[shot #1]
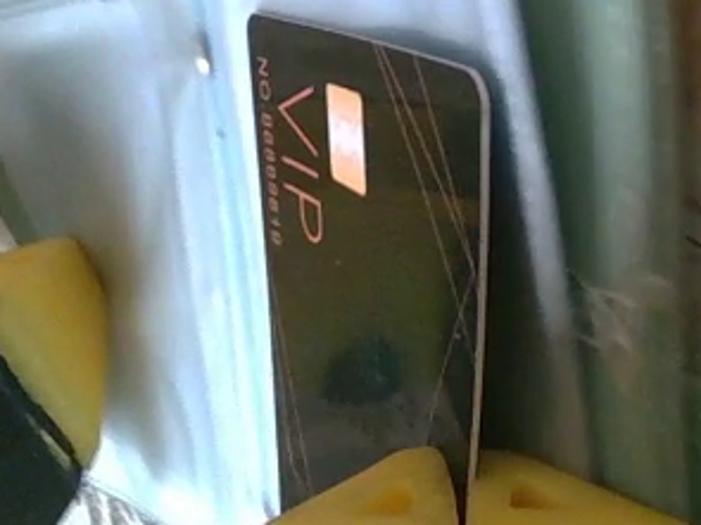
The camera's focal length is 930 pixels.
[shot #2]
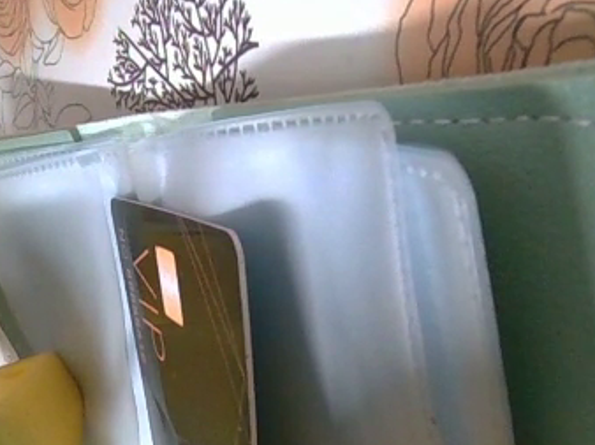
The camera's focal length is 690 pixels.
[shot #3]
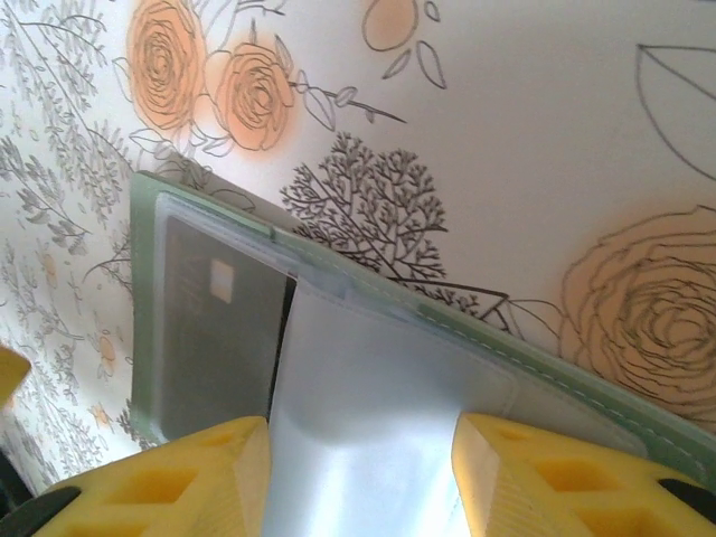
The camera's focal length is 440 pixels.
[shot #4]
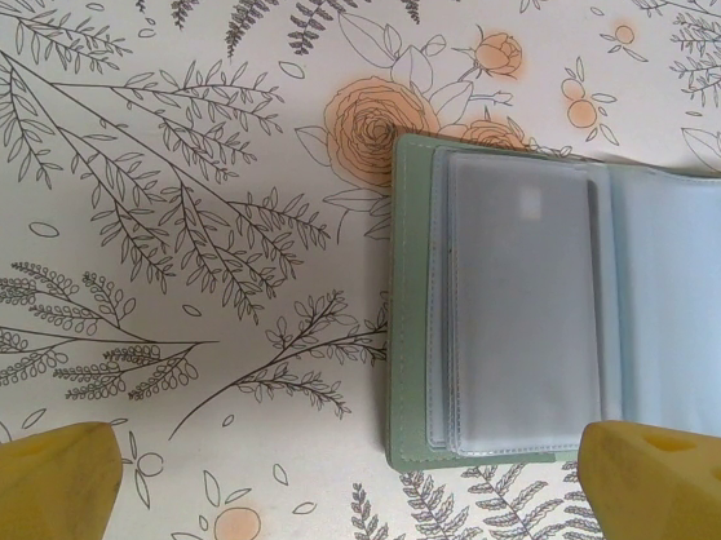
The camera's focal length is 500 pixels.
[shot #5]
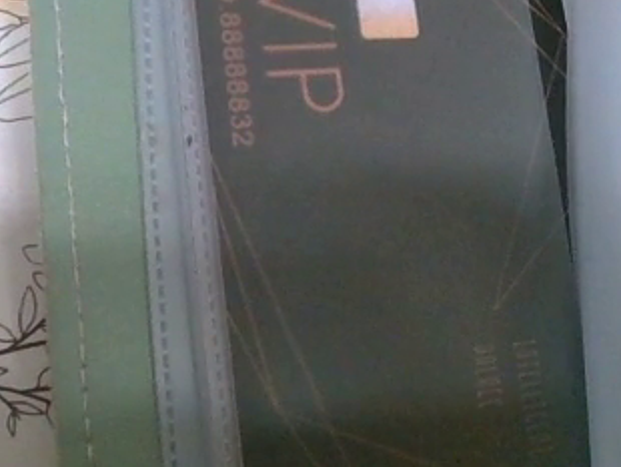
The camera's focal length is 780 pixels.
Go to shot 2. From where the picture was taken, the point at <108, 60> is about 0.126 m away.
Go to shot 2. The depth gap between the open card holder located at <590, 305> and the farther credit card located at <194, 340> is 0.041 m.
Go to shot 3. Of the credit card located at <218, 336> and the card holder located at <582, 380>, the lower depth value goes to the card holder.
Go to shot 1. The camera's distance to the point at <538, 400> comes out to 0.091 m.
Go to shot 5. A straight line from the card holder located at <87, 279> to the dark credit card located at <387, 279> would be 0.038 m long.
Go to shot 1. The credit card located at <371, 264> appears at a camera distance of 0.103 m.
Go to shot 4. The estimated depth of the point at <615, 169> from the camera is 0.184 m.
